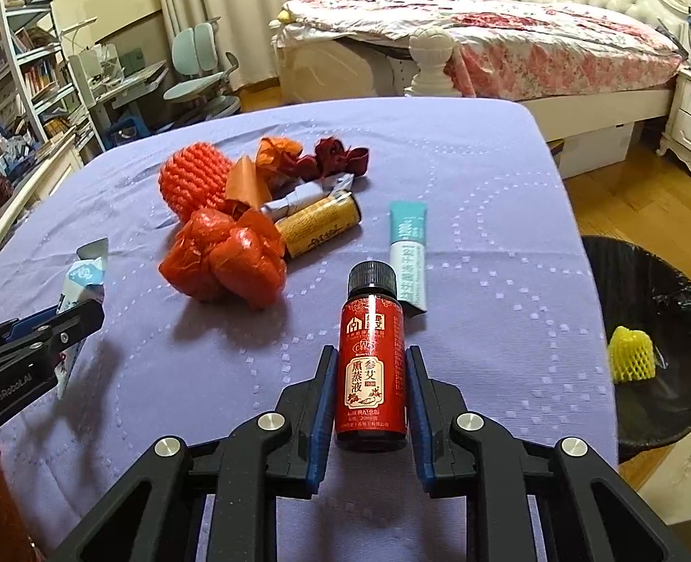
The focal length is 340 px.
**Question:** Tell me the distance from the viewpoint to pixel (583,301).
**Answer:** 143 millimetres.

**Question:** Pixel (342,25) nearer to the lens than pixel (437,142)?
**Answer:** No.

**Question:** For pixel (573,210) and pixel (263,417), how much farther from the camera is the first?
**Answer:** 934 millimetres.

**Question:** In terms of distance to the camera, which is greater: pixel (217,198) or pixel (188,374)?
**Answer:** Pixel (217,198).

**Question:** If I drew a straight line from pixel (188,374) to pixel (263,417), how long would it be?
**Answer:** 106 millimetres.

